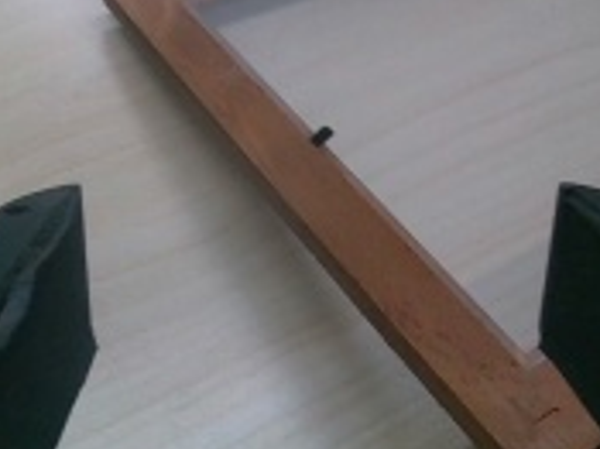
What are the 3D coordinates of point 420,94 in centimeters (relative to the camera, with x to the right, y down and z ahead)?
(4.1, -4.5, 26.1)

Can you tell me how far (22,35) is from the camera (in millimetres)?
240

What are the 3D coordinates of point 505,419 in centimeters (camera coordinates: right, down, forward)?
(4.1, 3.9, 15.6)

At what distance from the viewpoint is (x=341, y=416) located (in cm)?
19.7

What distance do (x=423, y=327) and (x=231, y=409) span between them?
2.22 inches

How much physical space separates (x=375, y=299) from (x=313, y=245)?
0.023 meters

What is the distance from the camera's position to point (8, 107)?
22.5cm

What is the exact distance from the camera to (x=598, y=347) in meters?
0.095

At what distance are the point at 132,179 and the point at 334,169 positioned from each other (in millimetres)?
64

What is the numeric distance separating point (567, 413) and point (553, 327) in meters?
0.061

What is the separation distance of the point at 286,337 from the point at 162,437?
42 mm

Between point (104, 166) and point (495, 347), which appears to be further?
point (104, 166)

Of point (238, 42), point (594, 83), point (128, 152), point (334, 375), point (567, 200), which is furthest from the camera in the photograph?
point (594, 83)

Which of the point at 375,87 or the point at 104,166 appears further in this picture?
the point at 375,87

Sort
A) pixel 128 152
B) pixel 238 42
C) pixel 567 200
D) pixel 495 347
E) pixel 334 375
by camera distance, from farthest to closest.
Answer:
pixel 238 42 → pixel 128 152 → pixel 334 375 → pixel 495 347 → pixel 567 200

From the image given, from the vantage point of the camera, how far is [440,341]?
0.545 ft

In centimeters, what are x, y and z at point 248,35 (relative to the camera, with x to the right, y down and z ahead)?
(-1.8, -6.7, 25.9)

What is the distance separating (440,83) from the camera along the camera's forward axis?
0.870ft

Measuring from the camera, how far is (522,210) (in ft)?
0.796

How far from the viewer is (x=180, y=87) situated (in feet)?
0.720

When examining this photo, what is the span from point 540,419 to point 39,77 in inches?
6.96

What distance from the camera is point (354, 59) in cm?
26.3

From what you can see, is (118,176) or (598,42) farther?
(598,42)
